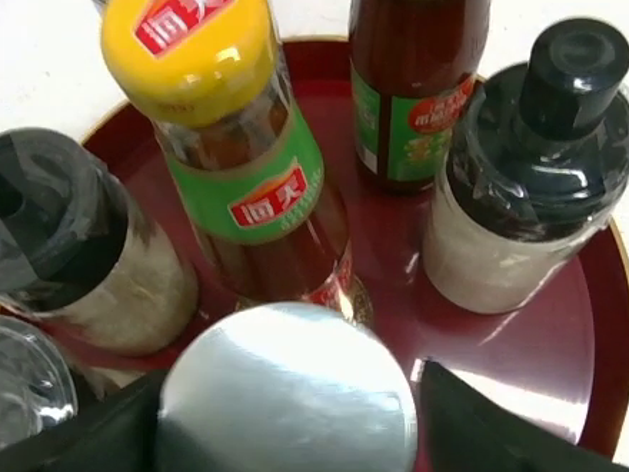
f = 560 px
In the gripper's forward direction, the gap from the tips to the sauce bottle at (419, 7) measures 0.11 metres.
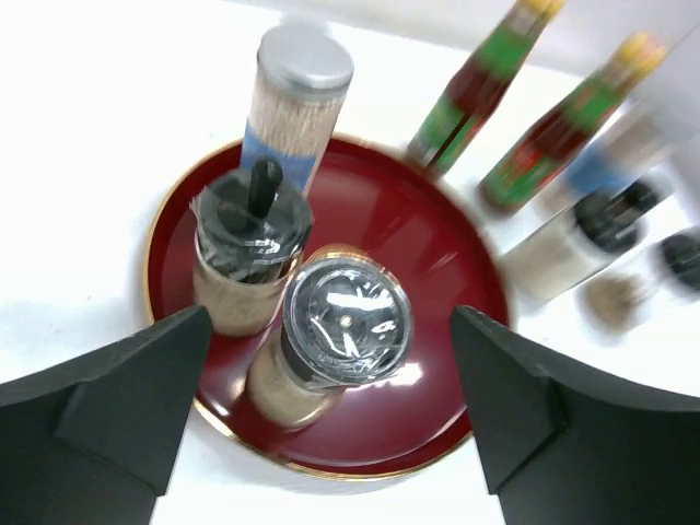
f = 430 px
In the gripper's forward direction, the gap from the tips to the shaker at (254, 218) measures 0.08 metres.
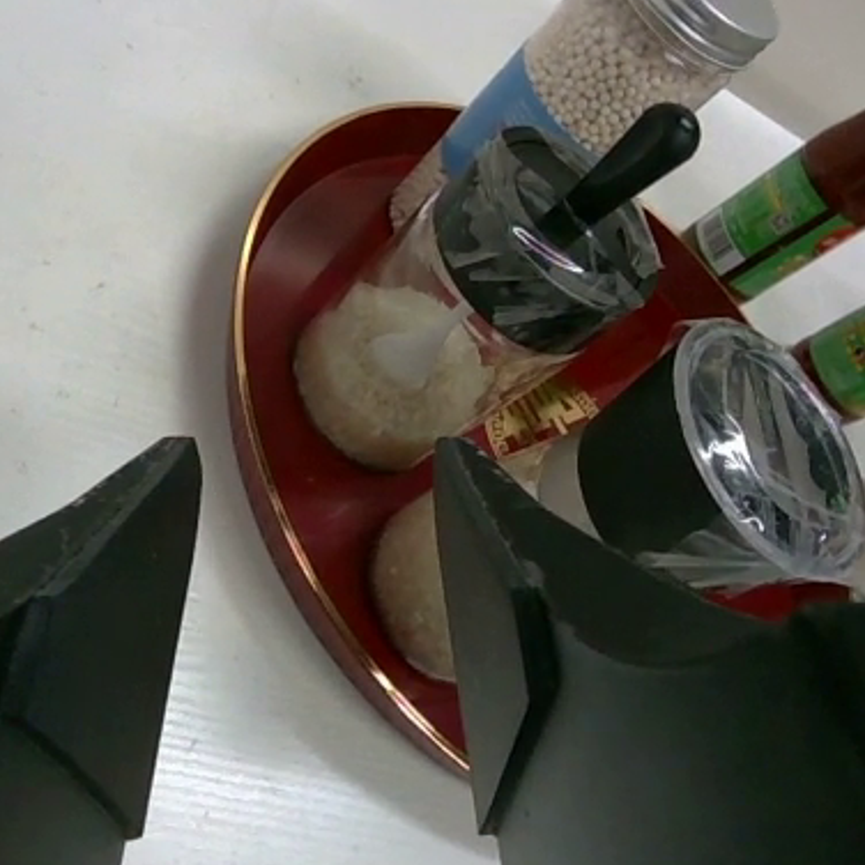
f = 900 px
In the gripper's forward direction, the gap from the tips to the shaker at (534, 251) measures 0.08 metres.
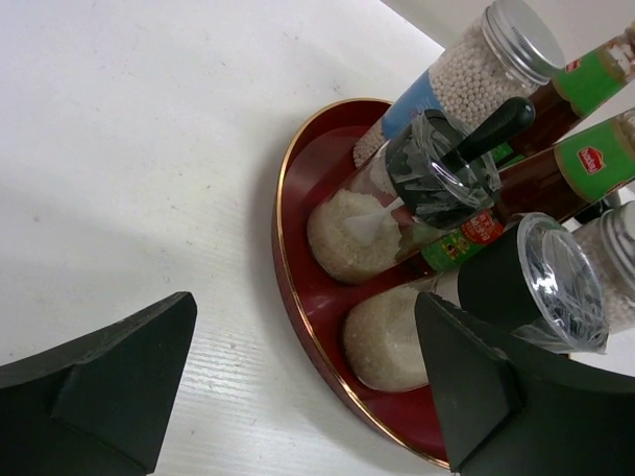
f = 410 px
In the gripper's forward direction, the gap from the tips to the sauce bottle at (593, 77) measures 0.19 metres.
